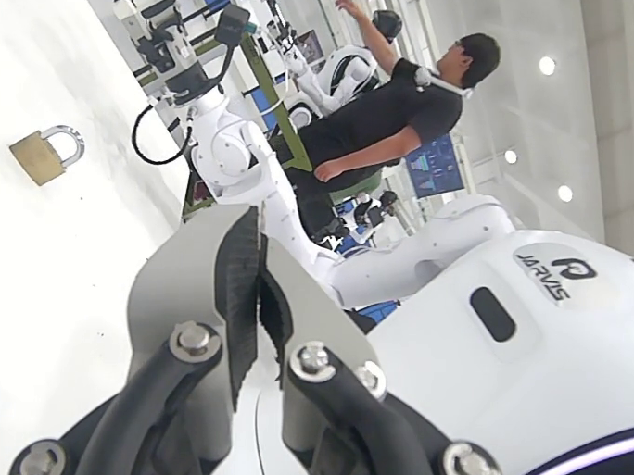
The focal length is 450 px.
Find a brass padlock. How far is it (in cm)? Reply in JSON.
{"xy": [35, 156], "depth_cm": 40.8}
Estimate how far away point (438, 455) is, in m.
0.08
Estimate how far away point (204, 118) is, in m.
0.61
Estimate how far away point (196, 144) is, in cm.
63.6
